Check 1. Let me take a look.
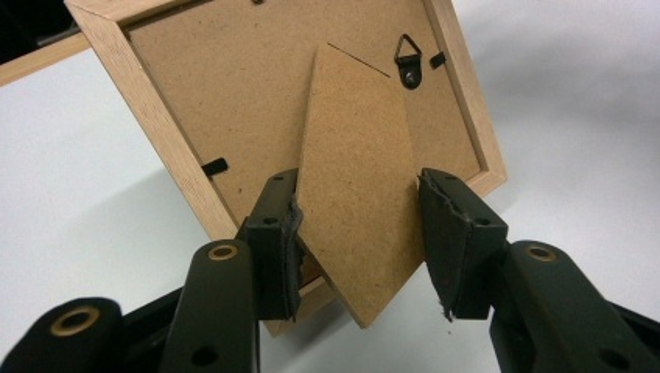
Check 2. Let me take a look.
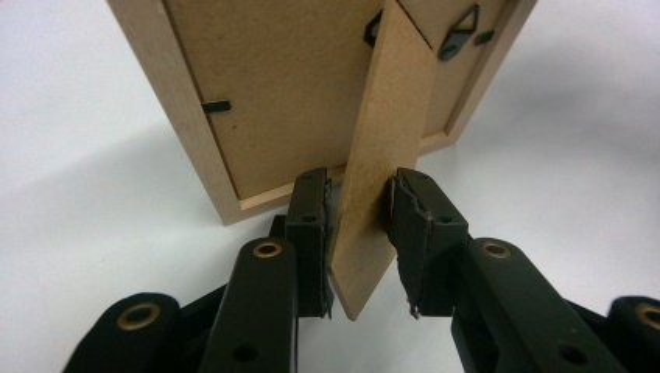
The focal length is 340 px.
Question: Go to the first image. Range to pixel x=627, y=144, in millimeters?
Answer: 175

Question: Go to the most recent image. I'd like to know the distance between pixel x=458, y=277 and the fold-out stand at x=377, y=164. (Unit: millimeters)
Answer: 36

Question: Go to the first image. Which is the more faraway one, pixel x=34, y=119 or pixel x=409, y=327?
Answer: pixel x=34, y=119

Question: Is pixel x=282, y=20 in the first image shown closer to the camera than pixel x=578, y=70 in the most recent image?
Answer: Yes

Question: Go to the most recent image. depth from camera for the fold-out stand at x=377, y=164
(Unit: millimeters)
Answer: 90

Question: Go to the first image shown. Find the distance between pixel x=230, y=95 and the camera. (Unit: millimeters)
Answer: 120

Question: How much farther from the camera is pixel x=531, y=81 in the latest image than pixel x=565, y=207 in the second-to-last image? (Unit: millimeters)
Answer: 44

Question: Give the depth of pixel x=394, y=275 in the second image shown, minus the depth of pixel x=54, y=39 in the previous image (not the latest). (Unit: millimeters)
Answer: -1449

